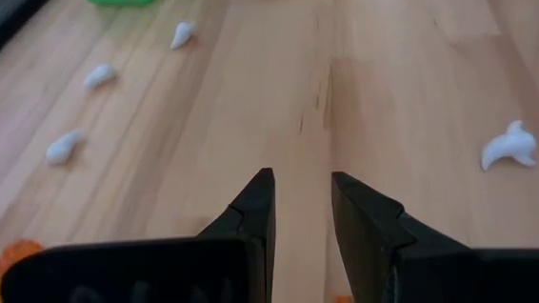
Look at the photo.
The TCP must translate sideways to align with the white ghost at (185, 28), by 0.117 metres left.
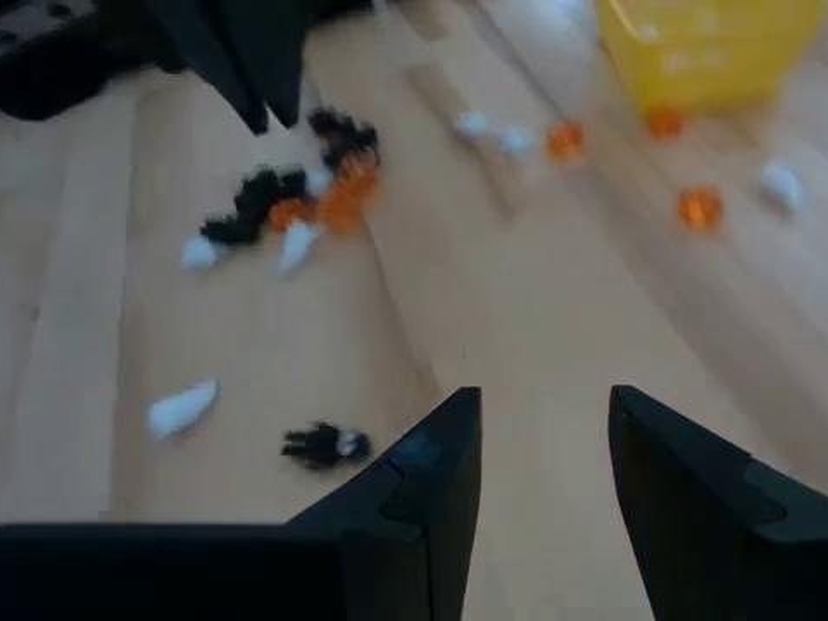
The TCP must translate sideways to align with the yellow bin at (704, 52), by 0.110 metres right.
